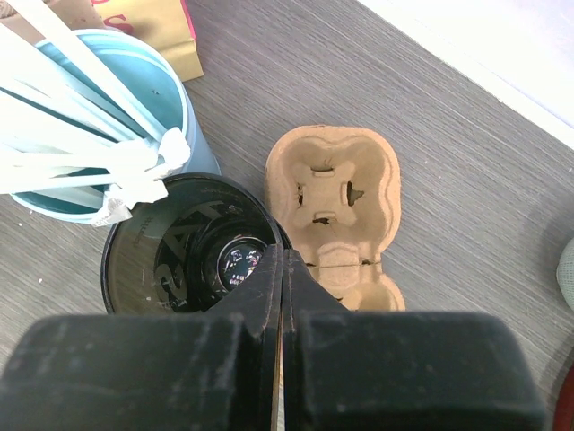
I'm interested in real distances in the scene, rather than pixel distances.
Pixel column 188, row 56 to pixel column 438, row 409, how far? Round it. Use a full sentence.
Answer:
The 3D distance between pixel column 188, row 56 and pixel column 438, row 409 comes to 34 cm.
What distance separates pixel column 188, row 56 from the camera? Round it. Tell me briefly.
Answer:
Pixel column 188, row 56 sits 31 cm from the camera.
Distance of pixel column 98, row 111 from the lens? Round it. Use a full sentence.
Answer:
Measured from the camera, pixel column 98, row 111 is 22 cm away.
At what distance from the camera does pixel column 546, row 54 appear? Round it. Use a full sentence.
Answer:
The camera is separated from pixel column 546, row 54 by 34 cm.
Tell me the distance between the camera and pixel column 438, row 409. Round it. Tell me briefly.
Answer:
The depth of pixel column 438, row 409 is 3 cm.
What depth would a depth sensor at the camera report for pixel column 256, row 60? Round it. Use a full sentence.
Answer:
Measured from the camera, pixel column 256, row 60 is 36 cm away.
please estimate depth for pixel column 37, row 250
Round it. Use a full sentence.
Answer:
The photo places pixel column 37, row 250 at a depth of 32 cm.
